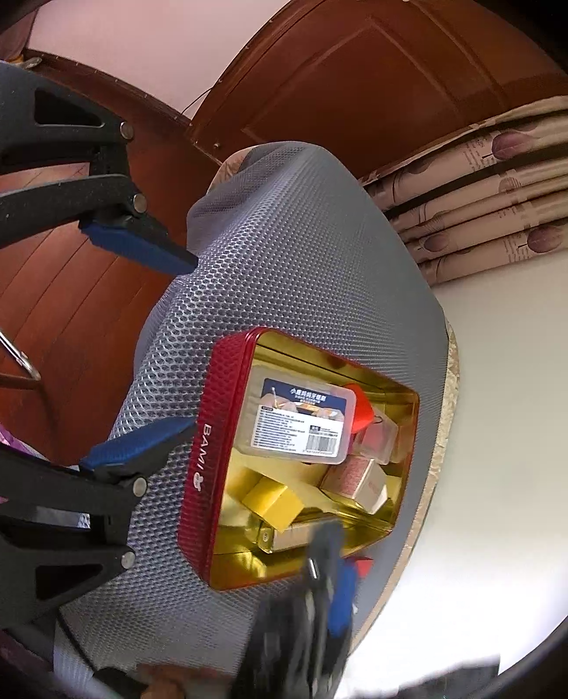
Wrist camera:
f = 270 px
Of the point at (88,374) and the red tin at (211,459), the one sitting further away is the point at (88,374).
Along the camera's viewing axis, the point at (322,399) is 0.188 m out.
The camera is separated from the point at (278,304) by 0.234 m.
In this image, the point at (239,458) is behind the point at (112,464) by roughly 0.132 m.
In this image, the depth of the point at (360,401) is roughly 0.239 m.
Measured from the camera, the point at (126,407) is 0.161 m away.
